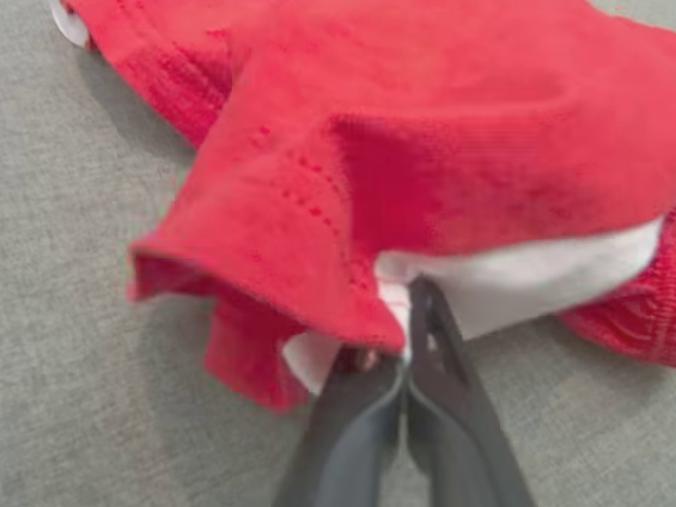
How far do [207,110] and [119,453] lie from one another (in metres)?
0.098

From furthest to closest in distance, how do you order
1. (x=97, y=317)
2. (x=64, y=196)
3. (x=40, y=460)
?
(x=64, y=196), (x=97, y=317), (x=40, y=460)

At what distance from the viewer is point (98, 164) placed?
180 mm

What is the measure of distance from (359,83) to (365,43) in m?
0.016

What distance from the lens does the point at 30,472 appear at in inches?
4.92

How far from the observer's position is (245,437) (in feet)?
0.453

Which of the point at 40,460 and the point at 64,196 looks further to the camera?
the point at 64,196

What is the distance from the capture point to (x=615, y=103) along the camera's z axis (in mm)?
128

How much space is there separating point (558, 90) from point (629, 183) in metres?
0.026

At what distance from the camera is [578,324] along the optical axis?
0.163 m

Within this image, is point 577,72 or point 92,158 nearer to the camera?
point 577,72

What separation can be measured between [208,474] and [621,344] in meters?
0.114

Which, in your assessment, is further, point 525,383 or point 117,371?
point 525,383

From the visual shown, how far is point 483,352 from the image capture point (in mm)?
164

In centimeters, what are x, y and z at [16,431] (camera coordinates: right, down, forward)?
(-6.9, 3.8, 12.9)

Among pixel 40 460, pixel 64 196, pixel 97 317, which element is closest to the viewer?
pixel 40 460

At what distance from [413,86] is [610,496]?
0.119 metres

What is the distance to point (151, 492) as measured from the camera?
0.127m

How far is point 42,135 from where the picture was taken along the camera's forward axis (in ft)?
0.603

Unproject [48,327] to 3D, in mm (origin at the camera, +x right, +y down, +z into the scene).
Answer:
(-69, 18, 145)

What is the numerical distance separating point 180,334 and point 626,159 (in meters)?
0.114

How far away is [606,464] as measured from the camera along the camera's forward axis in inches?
6.06

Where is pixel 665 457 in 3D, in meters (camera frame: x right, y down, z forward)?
(0.095, 0.059, 0.160)
